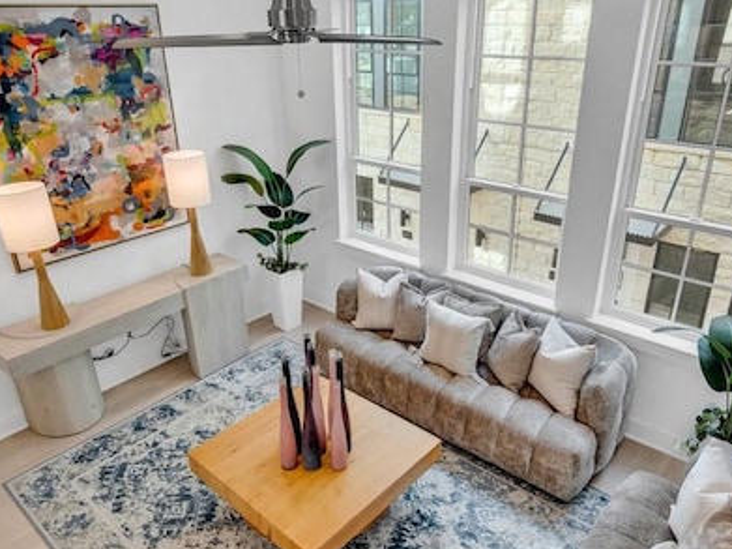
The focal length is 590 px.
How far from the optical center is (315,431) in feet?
8.74

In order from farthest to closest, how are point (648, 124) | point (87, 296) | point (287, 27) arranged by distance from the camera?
point (87, 296) → point (648, 124) → point (287, 27)

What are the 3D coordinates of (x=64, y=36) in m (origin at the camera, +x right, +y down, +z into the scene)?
(-1.69, -1.33, 3.32)

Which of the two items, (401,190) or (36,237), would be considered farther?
(401,190)

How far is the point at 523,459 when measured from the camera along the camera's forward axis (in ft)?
9.89

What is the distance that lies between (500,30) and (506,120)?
20.0 inches

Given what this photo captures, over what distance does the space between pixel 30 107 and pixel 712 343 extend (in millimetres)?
3657

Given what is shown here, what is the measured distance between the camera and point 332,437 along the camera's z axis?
2.67 m

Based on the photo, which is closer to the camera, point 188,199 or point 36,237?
point 36,237

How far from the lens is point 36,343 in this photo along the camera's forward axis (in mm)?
3296

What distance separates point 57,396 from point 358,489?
2.00m

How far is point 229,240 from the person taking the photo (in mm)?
4573

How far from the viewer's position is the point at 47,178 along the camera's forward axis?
3.44 metres

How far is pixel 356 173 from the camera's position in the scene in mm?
4510

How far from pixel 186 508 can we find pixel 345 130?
2.77m

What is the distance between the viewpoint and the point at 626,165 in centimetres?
311

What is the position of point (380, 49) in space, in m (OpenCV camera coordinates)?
(0.10, -1.53, 4.01)

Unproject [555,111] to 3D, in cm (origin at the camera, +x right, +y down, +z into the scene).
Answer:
(108, -92, 333)

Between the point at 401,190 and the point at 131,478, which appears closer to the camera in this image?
the point at 131,478

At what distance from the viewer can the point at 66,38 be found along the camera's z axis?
3.33m

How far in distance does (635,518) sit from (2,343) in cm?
331

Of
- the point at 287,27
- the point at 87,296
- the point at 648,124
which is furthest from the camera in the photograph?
the point at 87,296

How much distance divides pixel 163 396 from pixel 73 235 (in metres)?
1.19
